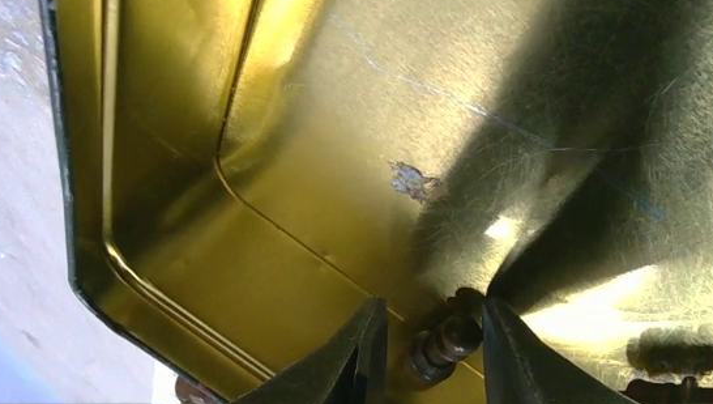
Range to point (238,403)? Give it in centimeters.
About 8.2 centimetres

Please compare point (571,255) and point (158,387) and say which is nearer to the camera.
Point (571,255)

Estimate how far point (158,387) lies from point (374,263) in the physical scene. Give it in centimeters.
About 26.3 centimetres

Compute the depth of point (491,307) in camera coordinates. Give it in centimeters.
About 12.8 centimetres

